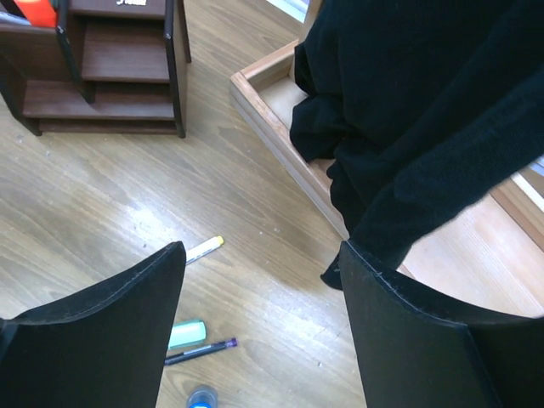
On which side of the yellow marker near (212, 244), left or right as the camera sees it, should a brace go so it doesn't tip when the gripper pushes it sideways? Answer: left
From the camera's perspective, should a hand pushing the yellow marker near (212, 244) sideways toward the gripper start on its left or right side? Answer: left
